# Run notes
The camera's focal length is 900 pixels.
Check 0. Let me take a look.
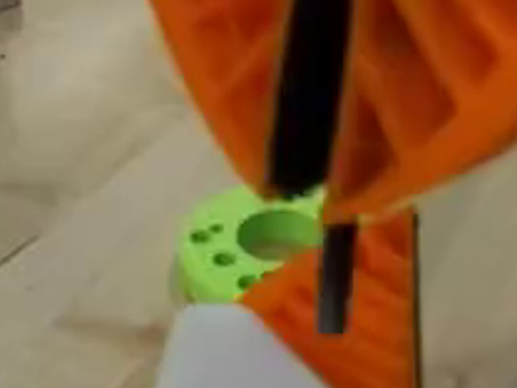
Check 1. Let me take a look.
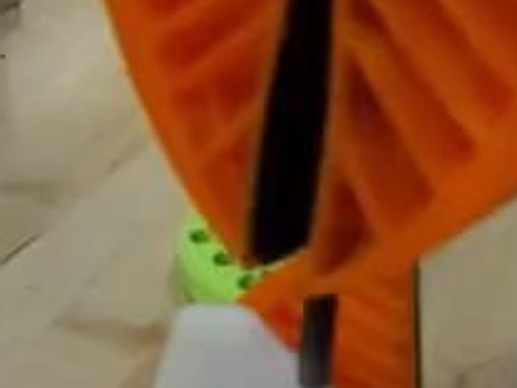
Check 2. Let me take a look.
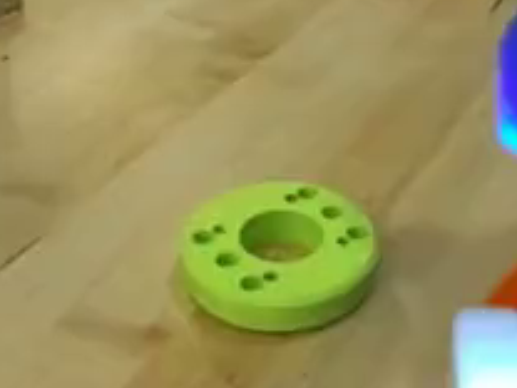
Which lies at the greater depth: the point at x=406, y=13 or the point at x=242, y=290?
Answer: The point at x=406, y=13.
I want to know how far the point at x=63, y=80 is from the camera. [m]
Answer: 0.572m.
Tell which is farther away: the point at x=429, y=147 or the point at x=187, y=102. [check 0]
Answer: The point at x=187, y=102.
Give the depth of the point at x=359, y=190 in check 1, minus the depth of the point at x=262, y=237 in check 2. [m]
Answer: -0.303m.
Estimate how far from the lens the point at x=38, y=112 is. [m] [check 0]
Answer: 0.539m.
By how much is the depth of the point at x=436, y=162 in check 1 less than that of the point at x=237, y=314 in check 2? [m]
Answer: 0.267m.
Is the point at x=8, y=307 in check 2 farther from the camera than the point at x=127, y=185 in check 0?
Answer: No.
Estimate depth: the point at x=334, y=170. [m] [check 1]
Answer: 0.129m.
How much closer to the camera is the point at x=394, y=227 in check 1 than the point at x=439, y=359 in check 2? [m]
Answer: 0.250m.
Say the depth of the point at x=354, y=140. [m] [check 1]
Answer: 0.127m.
